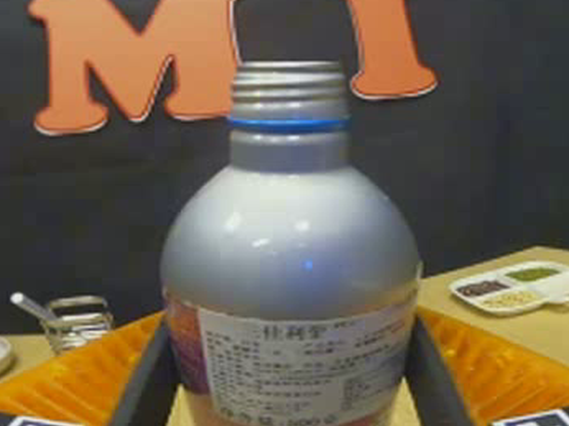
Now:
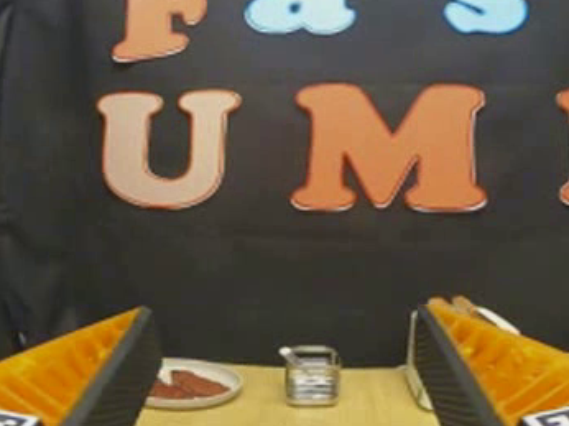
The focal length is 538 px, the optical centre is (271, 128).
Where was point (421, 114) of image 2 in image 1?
[170, 9]
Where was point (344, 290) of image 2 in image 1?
[115, 224]
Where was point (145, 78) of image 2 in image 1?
out of view
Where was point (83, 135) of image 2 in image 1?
out of view
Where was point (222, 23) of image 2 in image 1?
out of view
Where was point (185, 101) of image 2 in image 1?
out of view
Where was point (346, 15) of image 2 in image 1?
out of view
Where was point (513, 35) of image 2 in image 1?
out of view
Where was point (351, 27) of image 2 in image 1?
out of view
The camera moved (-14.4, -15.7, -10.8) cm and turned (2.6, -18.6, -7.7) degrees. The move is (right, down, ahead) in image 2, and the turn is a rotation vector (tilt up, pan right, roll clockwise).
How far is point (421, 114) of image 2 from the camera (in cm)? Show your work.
In image 1: (170, 9)
Lens distortion: too large to triangulate
Depth by eye ~ 106.4 cm
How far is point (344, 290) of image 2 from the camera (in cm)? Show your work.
In image 1: (115, 224)
Lens distortion: too large to triangulate
Depth by eye ~ 102.0 cm
